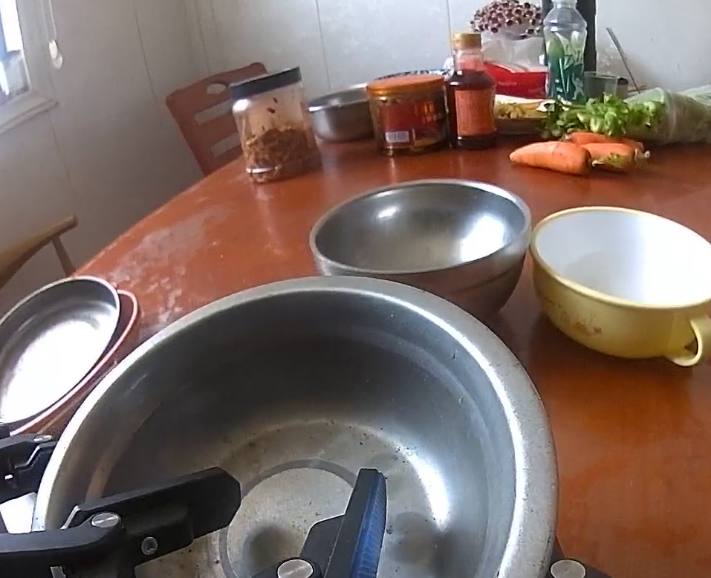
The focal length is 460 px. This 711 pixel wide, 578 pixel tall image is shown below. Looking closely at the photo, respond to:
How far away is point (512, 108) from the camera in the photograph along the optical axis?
0.631m

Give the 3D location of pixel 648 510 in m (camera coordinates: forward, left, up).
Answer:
(0.139, -0.115, -0.086)

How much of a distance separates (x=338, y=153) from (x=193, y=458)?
0.547 meters

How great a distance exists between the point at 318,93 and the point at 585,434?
4.748ft

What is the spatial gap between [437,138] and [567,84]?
11.03 inches

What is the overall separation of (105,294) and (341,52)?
124.7cm

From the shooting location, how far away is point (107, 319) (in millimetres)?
306

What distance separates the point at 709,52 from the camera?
84.2 cm

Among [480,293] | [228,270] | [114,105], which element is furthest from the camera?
[114,105]

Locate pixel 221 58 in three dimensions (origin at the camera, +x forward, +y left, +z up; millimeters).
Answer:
(1461, 506, 837)

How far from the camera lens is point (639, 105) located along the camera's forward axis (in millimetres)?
479

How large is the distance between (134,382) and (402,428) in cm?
9.5

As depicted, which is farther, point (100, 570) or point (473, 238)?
point (473, 238)

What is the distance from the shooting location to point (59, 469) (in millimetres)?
114

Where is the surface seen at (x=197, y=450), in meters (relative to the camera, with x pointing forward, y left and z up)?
(0.155, 0.060, -0.056)

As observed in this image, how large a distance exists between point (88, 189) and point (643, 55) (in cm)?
155.8

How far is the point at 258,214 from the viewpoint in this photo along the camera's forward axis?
1.612 ft

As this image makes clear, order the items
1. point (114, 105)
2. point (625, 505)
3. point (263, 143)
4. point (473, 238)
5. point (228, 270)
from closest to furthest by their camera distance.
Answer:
point (625, 505), point (473, 238), point (228, 270), point (263, 143), point (114, 105)

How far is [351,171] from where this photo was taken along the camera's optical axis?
1.798 feet

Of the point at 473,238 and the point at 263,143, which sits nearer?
the point at 473,238

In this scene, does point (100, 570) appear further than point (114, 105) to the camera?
No

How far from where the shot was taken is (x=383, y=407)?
0.149m

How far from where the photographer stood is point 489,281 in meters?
0.203
